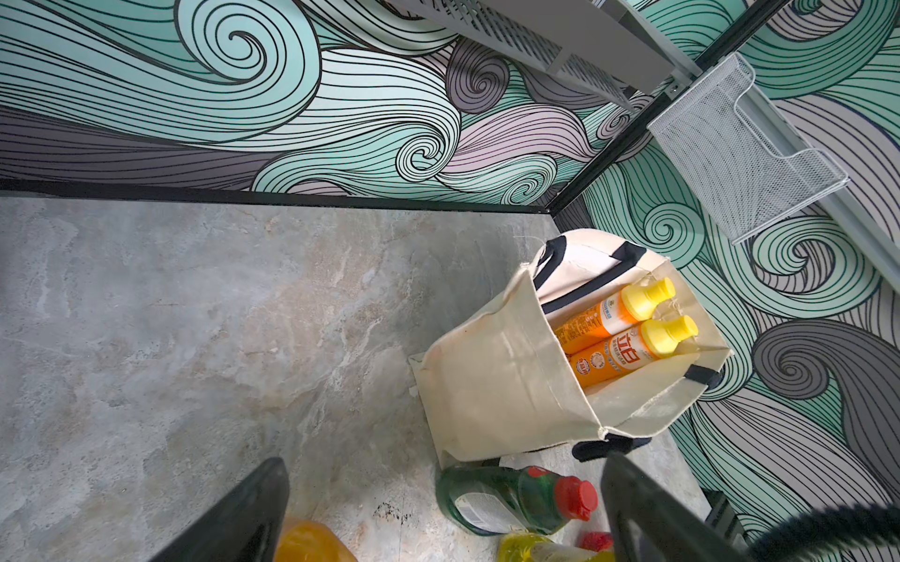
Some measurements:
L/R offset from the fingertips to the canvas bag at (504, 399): Right: 6 centimeters
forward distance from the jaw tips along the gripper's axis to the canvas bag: 17 centimeters
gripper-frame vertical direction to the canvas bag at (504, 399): Down
